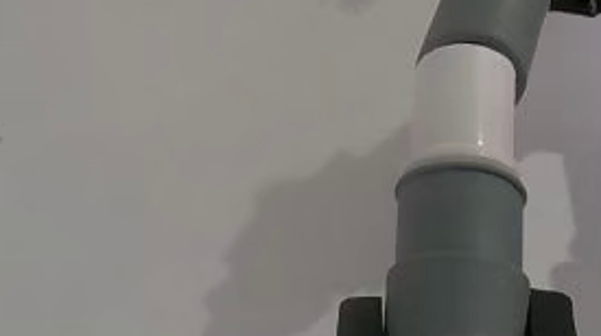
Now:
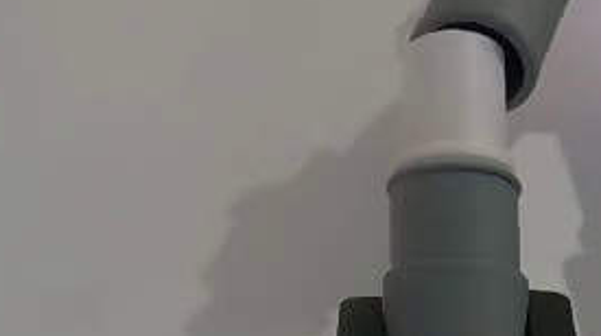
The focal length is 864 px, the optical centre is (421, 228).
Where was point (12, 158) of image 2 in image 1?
[70, 141]
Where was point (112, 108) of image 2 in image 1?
[162, 104]
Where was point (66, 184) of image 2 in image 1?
[114, 167]
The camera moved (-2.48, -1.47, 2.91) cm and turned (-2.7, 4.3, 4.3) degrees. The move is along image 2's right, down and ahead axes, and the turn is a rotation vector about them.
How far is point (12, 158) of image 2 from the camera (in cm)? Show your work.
Same point in image 1: (70, 141)
Lens distortion: small
With the camera's turn undone = (70, 141) rotated by (2.7, -4.3, -4.3) degrees = (-18, 126)
Shift in y = 126 - 158 = -32 px
Pixels from centre = 126 - 228 = -102 px
Depth = (focal length * move down - pixels from centre * move ahead) / shift = (864 * (-1.47) - (-102) * 2.91) / (-32) = (-1270.08 - (-296.82)) / (-32) = -973.26 / (-32) = 30.4 cm
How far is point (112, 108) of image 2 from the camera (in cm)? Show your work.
Same point in image 1: (162, 104)
Lens distortion: small
With the camera's turn undone = (162, 104) rotated by (2.7, -4.3, -4.3) degrees = (77, 81)
Shift in x = 77 - 112 = -35 px
Pixels from centre = 77 - 421 = -344 px
Depth = (focal length * move right - pixels from centre * move ahead) / shift = (864 * (-2.48) - (-344) * 2.91) / (-35) = (-2142.72 - (-1001.04)) / (-35) = -1141.68 / (-35) = 32.6 cm
